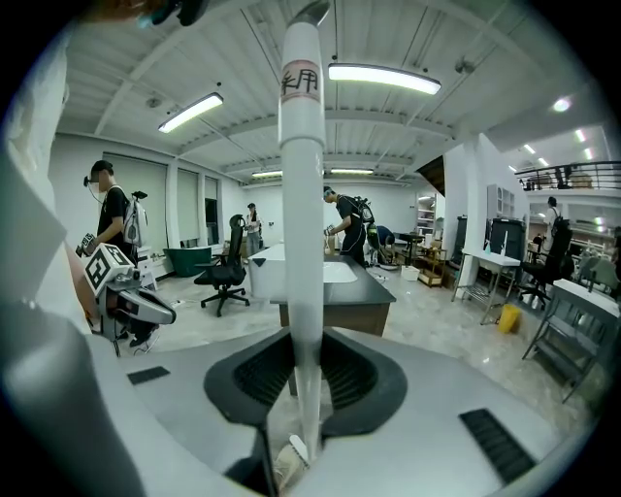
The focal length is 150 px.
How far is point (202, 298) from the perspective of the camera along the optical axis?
72.62 inches

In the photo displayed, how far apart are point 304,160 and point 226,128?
3343mm

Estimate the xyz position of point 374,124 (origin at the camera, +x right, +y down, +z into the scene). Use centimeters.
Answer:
(113.4, -233.2, 200.6)

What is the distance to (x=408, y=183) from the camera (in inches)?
164.31

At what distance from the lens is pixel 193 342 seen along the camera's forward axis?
41.66 inches

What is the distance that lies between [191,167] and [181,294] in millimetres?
3093

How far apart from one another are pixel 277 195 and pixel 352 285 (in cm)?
508.5

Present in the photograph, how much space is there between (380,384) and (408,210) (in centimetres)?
581.5

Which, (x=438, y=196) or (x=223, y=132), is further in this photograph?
(x=438, y=196)

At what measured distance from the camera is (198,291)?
202.2cm

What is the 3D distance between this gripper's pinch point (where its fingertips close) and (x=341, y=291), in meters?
0.52

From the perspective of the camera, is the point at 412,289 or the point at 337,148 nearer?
the point at 412,289

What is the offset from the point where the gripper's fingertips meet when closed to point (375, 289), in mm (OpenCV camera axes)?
(294, 102, 501)

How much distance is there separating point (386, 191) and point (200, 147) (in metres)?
5.37

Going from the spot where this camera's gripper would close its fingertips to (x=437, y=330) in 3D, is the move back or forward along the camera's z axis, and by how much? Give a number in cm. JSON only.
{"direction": "forward", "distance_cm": 104.8}

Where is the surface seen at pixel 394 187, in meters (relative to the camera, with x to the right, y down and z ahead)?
(2.903, -2.324, 4.444)

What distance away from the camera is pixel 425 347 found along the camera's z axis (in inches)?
38.80

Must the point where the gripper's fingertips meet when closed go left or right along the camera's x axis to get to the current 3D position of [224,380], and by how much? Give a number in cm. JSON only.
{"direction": "left", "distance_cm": 2.9}

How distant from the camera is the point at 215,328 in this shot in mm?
1290

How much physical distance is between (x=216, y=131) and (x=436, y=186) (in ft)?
17.46

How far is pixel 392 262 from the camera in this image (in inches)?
138.70

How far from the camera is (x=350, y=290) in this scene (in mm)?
604

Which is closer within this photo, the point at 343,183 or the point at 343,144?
the point at 343,144

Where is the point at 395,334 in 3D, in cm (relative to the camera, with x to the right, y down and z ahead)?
(83.3, 78.5, 122.8)

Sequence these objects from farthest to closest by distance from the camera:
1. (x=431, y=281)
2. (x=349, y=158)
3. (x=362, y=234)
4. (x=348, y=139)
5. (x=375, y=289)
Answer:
1. (x=349, y=158)
2. (x=348, y=139)
3. (x=431, y=281)
4. (x=362, y=234)
5. (x=375, y=289)

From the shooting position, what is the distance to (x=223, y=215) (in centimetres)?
408.1

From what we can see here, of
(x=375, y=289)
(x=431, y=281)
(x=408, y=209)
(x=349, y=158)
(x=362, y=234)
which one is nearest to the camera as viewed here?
(x=375, y=289)
